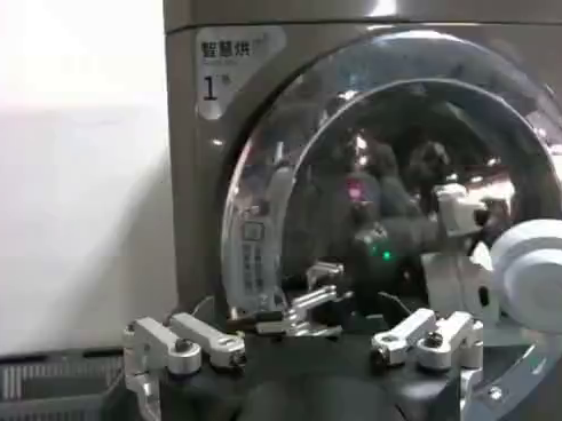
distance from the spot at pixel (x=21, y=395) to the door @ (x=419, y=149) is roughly 50.2 inches
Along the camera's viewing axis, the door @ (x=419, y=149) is 21.9 inches out.
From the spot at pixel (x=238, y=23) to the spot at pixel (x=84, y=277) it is 47.5 inches.
